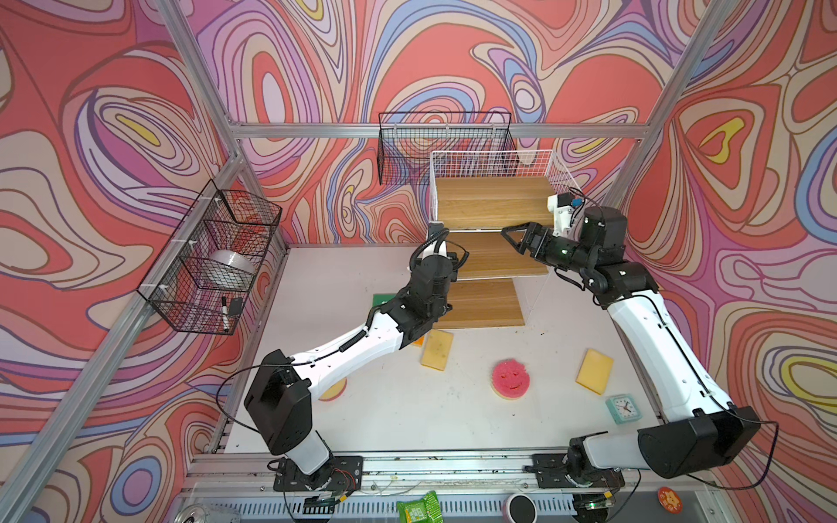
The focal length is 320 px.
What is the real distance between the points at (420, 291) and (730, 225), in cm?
70.7
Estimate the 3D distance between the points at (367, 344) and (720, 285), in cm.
79.1
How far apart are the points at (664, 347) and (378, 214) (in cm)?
94.5
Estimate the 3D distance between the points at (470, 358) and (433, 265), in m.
0.468
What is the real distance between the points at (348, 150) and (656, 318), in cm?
89.9
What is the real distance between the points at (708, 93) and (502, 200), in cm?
56.3
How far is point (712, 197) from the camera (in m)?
0.744
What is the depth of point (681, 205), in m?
0.835
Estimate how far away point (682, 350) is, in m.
0.441
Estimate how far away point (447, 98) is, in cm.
89.7
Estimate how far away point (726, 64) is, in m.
0.718
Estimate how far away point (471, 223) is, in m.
0.718
